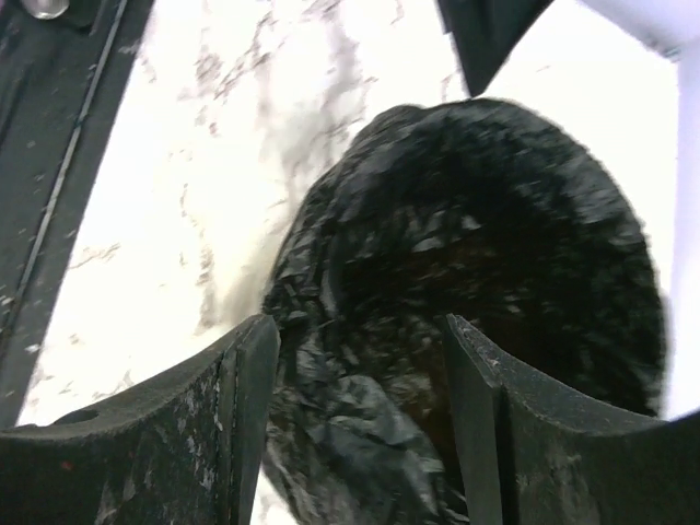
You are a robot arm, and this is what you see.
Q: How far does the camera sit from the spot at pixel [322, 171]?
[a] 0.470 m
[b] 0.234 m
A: [a]
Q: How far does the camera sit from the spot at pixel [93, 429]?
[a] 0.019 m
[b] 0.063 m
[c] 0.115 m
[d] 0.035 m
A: [b]
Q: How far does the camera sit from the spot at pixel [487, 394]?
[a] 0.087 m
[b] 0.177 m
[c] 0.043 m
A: [a]
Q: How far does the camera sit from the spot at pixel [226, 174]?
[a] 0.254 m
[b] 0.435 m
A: [b]
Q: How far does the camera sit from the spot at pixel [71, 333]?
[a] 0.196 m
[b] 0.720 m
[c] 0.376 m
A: [c]
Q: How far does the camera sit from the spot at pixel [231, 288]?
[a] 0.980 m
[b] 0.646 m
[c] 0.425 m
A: [c]
